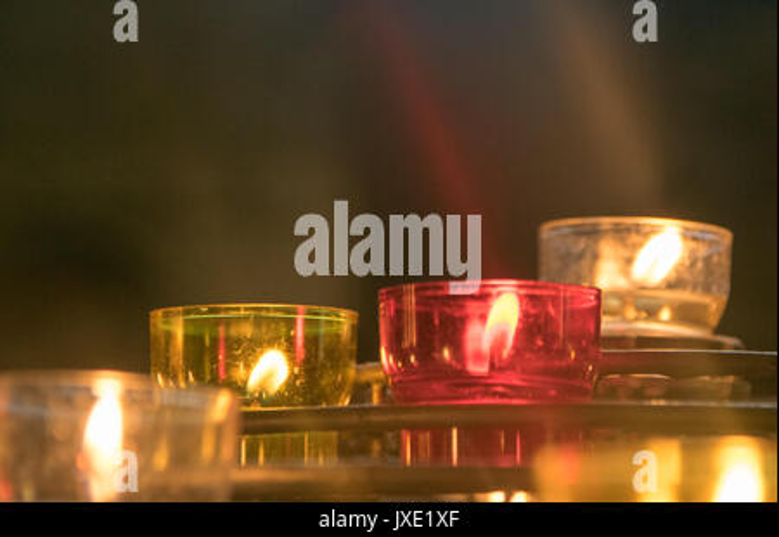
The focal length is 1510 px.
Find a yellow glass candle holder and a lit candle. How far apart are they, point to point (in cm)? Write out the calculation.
Yellow glass candle holder: pixel (258, 352), depth ≈ 29.1 cm
Lit candle: pixel (489, 342), depth ≈ 27.5 cm
Offset across the image ≈ 4.3 cm
Depth offset = 29.1 - 27.5 = 1.6 cm
Straight-line distance = √(offset across the image² + depth offset²) = √(4.3² + 1.6²) = 4.6 cm
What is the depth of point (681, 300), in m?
0.39
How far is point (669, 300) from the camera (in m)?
0.39
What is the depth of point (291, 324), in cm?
29.4
